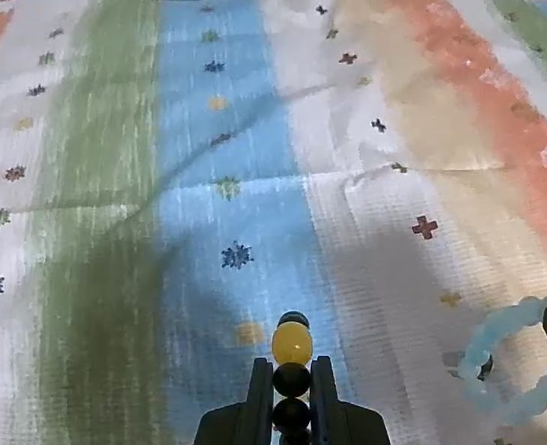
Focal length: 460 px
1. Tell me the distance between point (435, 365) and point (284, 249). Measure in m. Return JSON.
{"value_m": 0.131}
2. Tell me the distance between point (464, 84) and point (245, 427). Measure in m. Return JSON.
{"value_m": 0.484}
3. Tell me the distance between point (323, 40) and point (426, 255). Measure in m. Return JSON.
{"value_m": 0.292}
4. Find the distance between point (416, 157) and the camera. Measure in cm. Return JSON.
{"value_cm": 38.7}
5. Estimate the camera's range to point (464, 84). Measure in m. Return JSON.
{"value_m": 0.471}
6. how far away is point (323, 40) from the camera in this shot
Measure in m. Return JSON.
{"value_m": 0.495}
